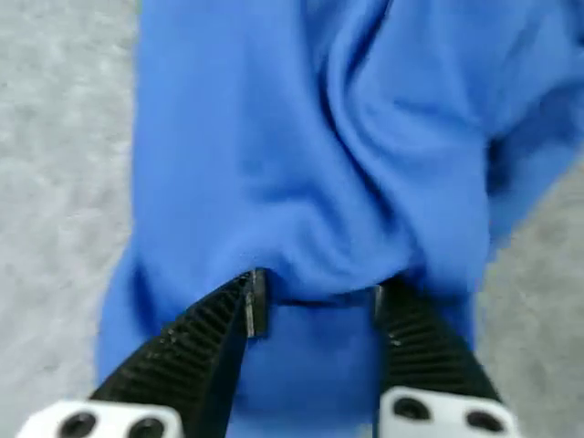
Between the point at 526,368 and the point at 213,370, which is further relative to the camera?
the point at 526,368

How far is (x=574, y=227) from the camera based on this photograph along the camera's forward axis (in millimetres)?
148

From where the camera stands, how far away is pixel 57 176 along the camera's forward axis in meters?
0.167

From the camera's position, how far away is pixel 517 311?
0.152 metres

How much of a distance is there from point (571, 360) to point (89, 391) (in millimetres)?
189

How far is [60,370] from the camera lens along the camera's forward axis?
175mm

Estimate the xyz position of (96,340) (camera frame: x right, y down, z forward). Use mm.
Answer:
(-76, 52, 171)

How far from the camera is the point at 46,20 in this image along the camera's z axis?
0.536 ft

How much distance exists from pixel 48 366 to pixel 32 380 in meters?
0.010

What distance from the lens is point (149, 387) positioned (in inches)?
3.29

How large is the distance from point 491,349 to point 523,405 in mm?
25

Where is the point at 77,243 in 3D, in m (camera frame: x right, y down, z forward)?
(-0.082, 0.012, 0.169)

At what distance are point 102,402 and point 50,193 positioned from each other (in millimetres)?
118

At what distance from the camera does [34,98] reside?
166 millimetres

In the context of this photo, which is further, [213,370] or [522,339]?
[522,339]

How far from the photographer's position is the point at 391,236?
117 mm

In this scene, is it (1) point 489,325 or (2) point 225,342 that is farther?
(1) point 489,325
